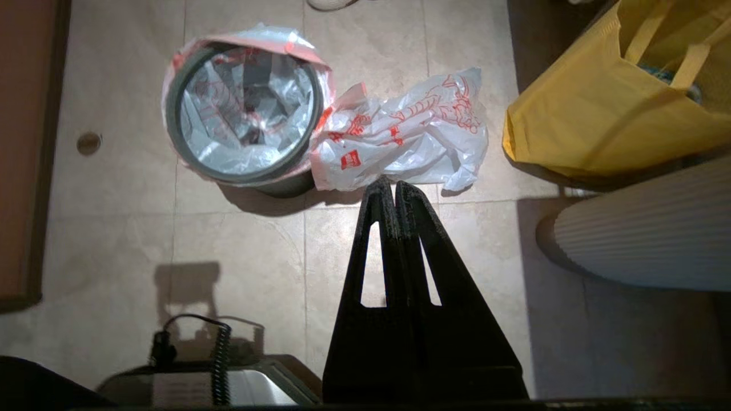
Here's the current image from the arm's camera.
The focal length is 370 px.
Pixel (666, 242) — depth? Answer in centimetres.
46.7 cm
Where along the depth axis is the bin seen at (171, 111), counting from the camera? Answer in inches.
23.9 in
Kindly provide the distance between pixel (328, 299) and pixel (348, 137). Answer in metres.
0.384 m
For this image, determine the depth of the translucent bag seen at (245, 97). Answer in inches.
28.8 in
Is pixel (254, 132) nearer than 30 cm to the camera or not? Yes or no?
No
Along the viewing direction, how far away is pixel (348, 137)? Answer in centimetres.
60.0 cm
